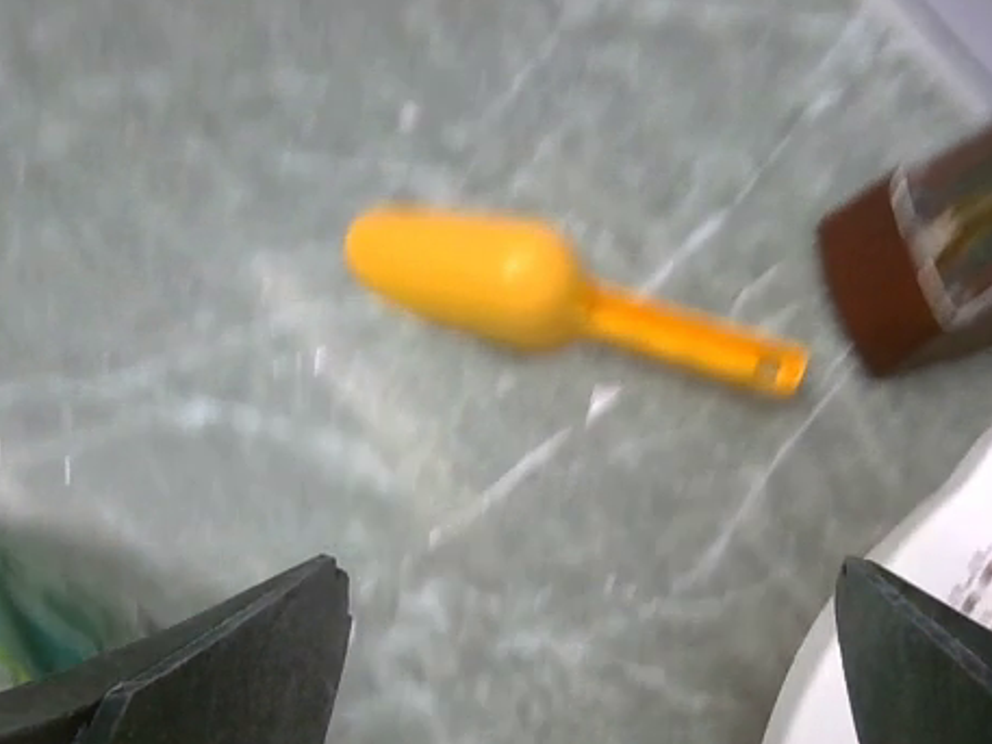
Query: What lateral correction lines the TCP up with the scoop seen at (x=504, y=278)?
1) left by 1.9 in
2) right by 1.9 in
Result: 1) left by 1.9 in
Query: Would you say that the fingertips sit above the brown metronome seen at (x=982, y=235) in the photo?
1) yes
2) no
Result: 2) no
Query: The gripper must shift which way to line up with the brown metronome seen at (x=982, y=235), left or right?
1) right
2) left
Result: 1) right
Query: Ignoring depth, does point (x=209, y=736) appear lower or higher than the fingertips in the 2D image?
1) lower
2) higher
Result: 1) lower
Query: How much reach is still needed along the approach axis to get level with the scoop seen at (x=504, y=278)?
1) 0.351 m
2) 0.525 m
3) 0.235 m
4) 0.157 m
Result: 3) 0.235 m
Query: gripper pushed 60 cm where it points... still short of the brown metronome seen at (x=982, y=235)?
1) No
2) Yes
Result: 1) No
